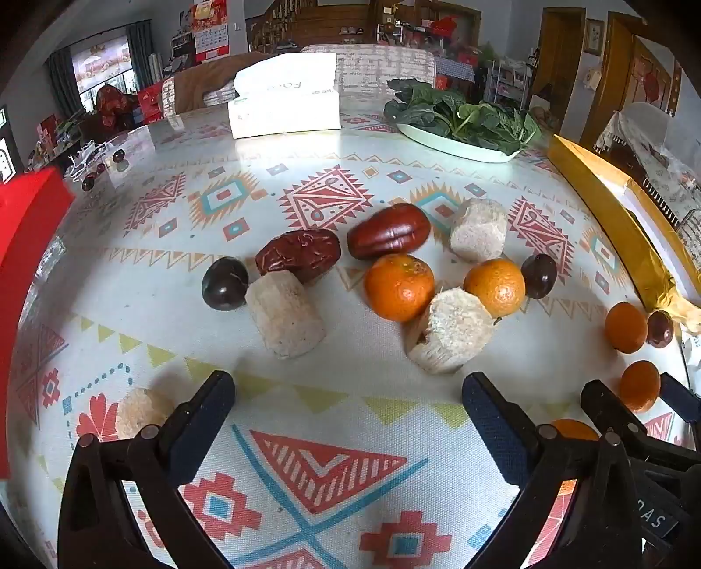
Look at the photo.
Q1. Which object has the greater depth, the spot at pixel (x=505, y=89) or the spot at pixel (x=278, y=401)?
A1. The spot at pixel (x=505, y=89).

Q2. Tell me: the spot at pixel (x=464, y=162) or the spot at pixel (x=350, y=286), which is nearer the camera?
A2. The spot at pixel (x=350, y=286).

Q3. Is the spot at pixel (x=242, y=483) located more distant from the camera compared to the spot at pixel (x=461, y=124)? Write 1 for yes and 0 for no.
A3. 0

